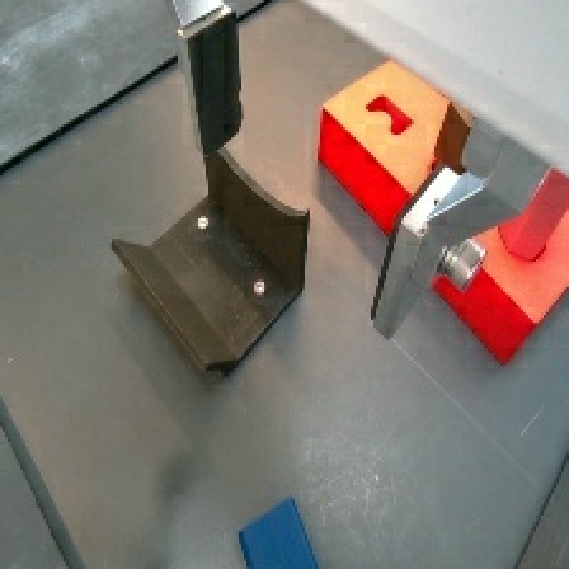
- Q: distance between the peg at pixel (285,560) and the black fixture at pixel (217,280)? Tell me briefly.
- Roughly 0.172 m in a straight line.
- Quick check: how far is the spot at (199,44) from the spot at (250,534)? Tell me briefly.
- 0.211 m or so.
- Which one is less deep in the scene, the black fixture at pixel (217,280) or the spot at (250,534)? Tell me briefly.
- The spot at (250,534), by the look of it.
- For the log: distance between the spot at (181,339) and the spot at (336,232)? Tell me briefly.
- I get 0.168 m.
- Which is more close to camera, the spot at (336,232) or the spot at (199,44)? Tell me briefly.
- Pretty sure it's the spot at (199,44).
